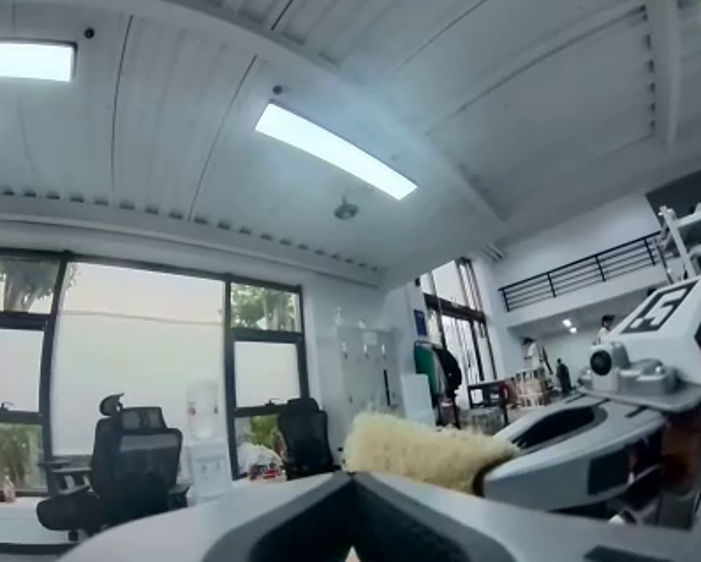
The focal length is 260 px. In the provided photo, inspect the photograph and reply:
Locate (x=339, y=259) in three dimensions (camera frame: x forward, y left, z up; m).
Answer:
(3.596, 0.153, 0.285)

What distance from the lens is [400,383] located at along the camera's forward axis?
285.7 centimetres

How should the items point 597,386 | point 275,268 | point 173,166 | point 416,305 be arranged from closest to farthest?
1. point 597,386
2. point 173,166
3. point 275,268
4. point 416,305

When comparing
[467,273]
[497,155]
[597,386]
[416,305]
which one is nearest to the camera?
[597,386]

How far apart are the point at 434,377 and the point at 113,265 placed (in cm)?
390.8

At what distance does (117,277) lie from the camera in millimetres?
2147

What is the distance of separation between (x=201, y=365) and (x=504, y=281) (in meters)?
4.92

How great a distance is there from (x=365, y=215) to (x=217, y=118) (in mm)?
1639

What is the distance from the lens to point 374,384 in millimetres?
2611

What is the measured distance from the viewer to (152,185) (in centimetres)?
197.0

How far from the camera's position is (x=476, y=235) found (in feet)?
9.65

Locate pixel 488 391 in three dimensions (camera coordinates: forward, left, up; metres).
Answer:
(3.339, -2.025, -1.534)

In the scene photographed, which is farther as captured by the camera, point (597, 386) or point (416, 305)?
point (416, 305)

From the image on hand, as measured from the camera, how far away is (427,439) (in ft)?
0.39

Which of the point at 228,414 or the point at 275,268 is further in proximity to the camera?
the point at 275,268

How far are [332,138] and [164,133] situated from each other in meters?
1.20

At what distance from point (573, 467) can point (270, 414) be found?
291.4cm

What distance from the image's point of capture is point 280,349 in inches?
115.19

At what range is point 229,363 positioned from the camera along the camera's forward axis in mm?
2469

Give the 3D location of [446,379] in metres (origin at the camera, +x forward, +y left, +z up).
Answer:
(3.329, -1.331, -1.315)

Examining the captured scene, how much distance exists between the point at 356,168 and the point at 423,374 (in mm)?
2495

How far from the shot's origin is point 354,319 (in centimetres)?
312.7

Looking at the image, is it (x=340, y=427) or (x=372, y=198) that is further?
(x=372, y=198)
